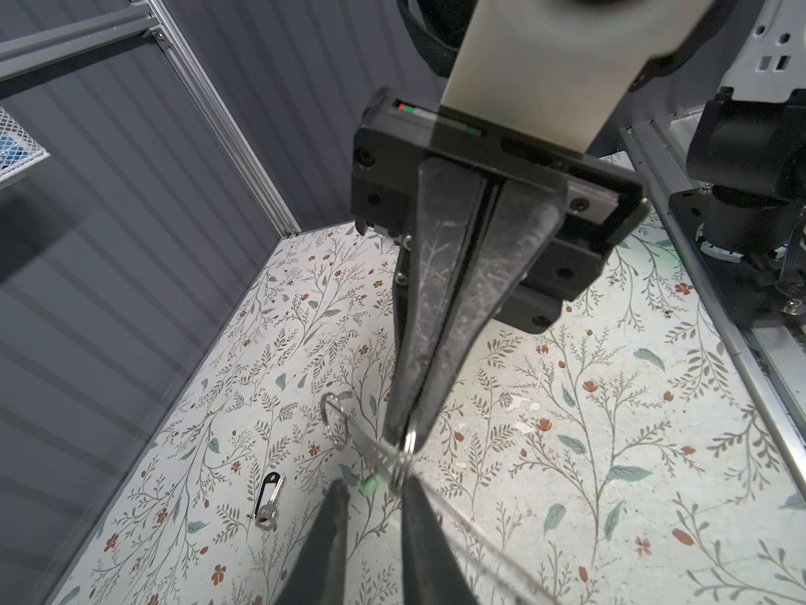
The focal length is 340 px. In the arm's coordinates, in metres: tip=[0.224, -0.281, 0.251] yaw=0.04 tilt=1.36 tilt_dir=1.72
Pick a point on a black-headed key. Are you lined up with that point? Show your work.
Black-headed key: pixel (267, 500)
Spot straight below the gripper: below the image
Error right in the image: about -0.230 m
Error up in the image: about 0.118 m
Image right, in the arm's axes = (cos(yaw), sin(yaw)) = (cos(0.04), sin(0.04)) = (0.999, 0.040)
Image up, in the arm's axes = (-sin(yaw), cos(yaw)) = (-0.040, 0.999)
Move = error right * image right + error up * image up = -0.230 * (0.999, 0.040) + 0.118 * (-0.040, 0.999) = (-0.234, 0.109) m
Goal = tip + move = (0.224, -0.281) + (-0.234, 0.109) = (-0.010, -0.172) m
Length of the move = sqrt((-0.234)^2 + 0.109^2) = 0.258 m
Lined up (within 0.02 m)? 0.258 >= 0.02, so no
